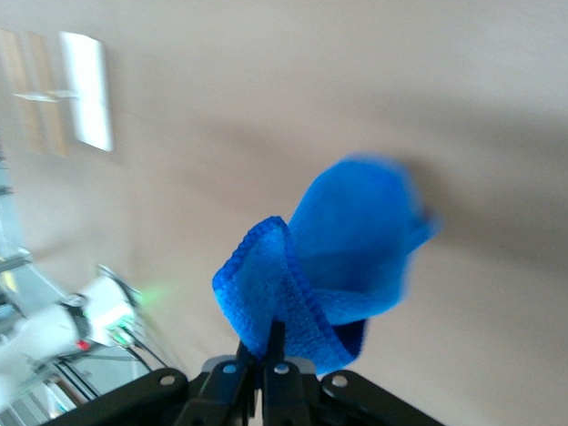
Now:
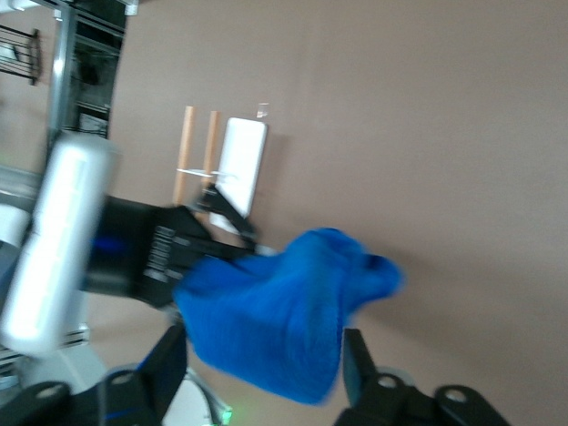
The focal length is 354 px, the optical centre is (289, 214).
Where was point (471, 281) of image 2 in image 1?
[252, 163]
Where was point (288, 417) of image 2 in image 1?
[173, 288]
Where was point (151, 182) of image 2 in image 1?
[28, 109]
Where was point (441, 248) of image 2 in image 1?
[231, 139]
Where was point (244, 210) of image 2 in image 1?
[102, 126]
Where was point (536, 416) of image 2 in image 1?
hidden
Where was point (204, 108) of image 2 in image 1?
[44, 25]
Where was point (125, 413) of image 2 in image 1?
on the gripper
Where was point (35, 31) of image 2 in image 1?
out of view
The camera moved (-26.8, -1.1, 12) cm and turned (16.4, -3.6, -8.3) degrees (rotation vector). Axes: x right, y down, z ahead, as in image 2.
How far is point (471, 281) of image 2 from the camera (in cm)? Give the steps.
Match in image 1: (252, 163)
Lens distortion: small
Without the rotation = (252, 163) rotated by (-16.4, 3.6, 8.3) degrees = (275, 262)
Shift in x = 275 − 471 = -196 px
Pixels from centre = 275 − 289 = -14 px
Depth = (focal length × move right − pixels from centre × move ahead) / shift = (354 × (-26.8) − (-14) × 12) / (-196) = (-9487.2 − (-168)) / (-196) = -9319.2 / (-196) = 47.5 cm
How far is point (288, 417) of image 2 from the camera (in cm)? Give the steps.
Match in image 1: (173, 288)
Lens distortion: small
Without the rotation = (173, 288) rotated by (-16.4, 3.6, 8.3) degrees = (169, 382)
Shift in x = 169 − 288 = -119 px
Pixels from centre = 169 − 289 = -120 px
Depth = (focal length × move right − pixels from centre × move ahead) / shift = (354 × (-26.8) − (-120) × 12) / (-119) = (-9487.2 − (-1440)) / (-119) = -8047.2 / (-119) = 67.6 cm
